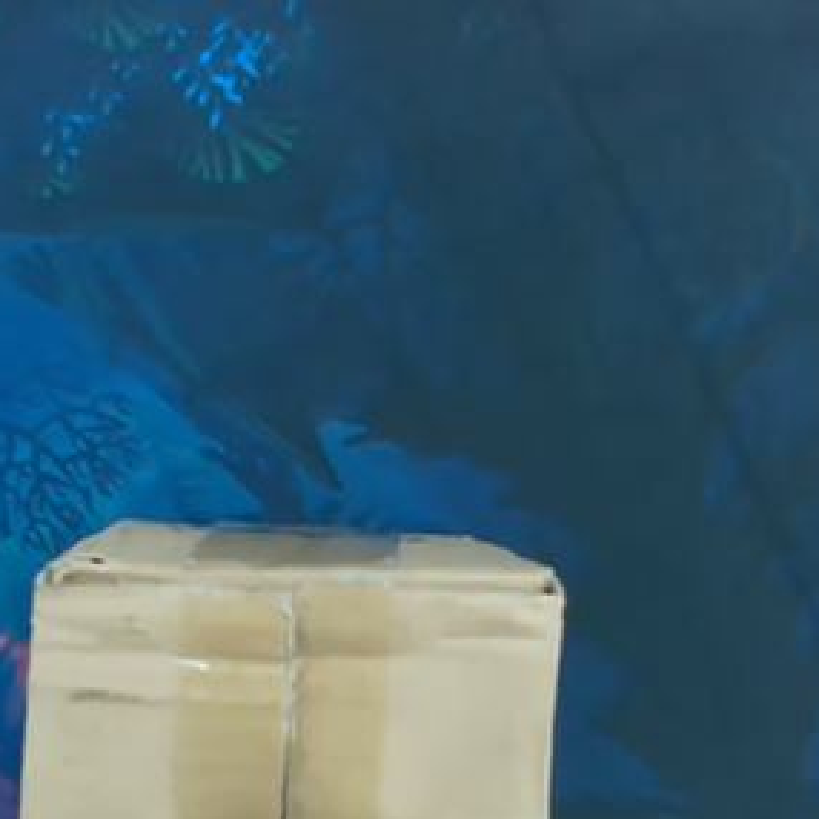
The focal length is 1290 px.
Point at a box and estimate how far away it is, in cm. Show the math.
Position in the image: (287, 705)
Edges: (31, 705), (551, 729)
Apparent span = √((551 - 31)² + (729 - 705)²) = 521 px
Physical span ≈ 9.4 cm
Distance from the camera = focal length · physical span / apparent span = 1290 · 9.4 / 521 = 23.3 cm
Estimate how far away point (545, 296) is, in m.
0.403
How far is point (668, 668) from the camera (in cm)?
40.9
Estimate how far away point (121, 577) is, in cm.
23.3
